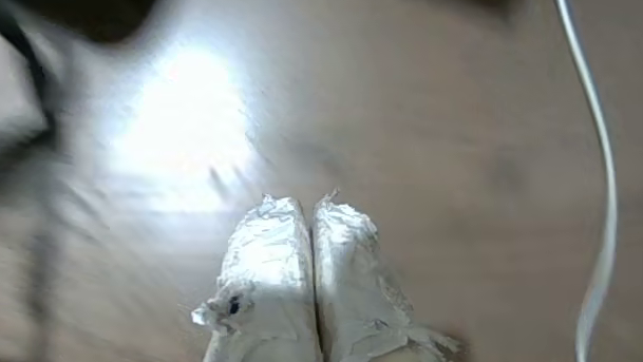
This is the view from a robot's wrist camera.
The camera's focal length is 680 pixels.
> What's the 3D distance the spot at pixel [336, 163] to the spot at pixel [477, 157], in inches? Tell me briefly.
Looks like 5.1 inches.
> What's the 3D distance the spot at pixel [634, 111] to the spot at pixel [551, 125], in inches? Tell me briefly.
Looks like 3.0 inches.
> What's the 3D distance the spot at pixel [165, 53] to the spot at pixel [92, 122], in inches? Tell me briefly.
Looks like 3.8 inches.
> From the viewpoint of this shot, is the spot at pixel [283, 310] under 4.3 inches away? (Y/N)
Y
> What's the distance to the spot at pixel [336, 163] from the camera position, in inches? Tell me briefly.
25.5 inches or so.
> Find the distance between the spot at pixel [634, 111] and the camera. Use inches. Tell me briefly.
About 26.3 inches.
> Tell me the distance from the viewpoint to the spot at pixel [165, 53]. Use inches. Tell me briefly.
Close to 25.4 inches.
